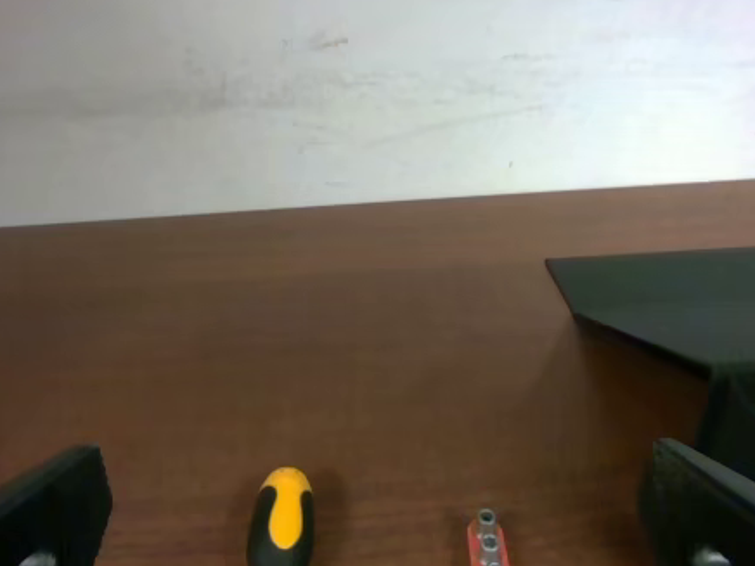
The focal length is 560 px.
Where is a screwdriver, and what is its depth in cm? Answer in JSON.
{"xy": [281, 530], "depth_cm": 24.4}
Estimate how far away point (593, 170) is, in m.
0.61
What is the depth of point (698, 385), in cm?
29.9
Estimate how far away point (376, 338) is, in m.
0.41
